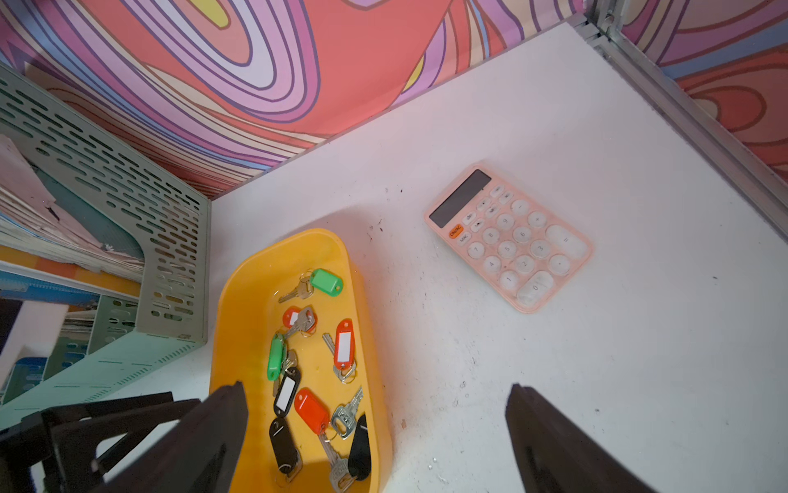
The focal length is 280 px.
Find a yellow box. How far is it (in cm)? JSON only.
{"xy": [264, 278], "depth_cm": 35.9}
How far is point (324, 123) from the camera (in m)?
0.468
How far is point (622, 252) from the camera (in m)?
0.242
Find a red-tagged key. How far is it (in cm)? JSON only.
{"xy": [313, 411], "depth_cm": 28.9}
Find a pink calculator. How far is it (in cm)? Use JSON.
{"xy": [523, 249], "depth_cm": 26.6}
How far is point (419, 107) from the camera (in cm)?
41.1
